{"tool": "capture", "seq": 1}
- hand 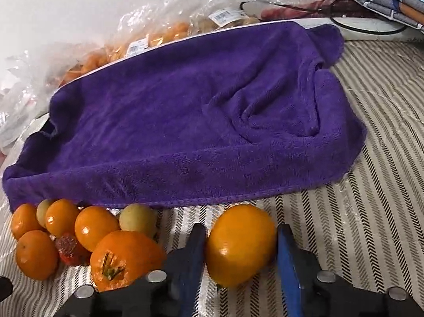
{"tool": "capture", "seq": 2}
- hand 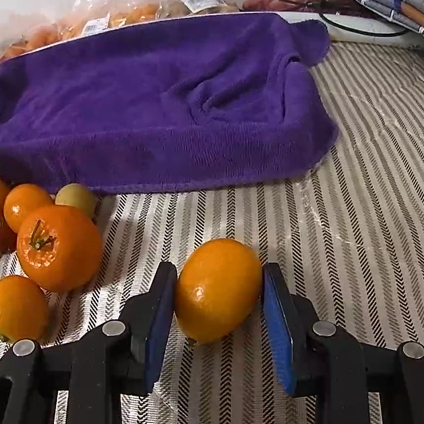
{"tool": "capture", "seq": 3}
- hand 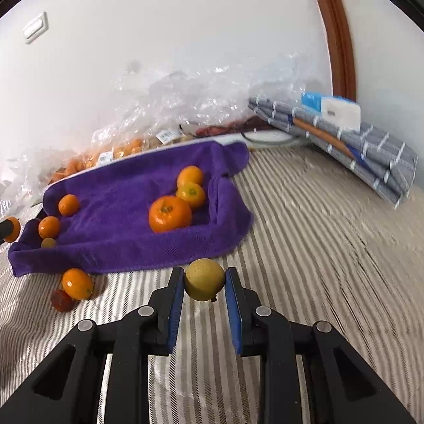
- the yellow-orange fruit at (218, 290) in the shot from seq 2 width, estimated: 3.0cm
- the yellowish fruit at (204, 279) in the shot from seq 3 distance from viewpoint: 10.9cm
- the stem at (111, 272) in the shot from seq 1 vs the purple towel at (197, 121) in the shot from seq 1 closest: the stem
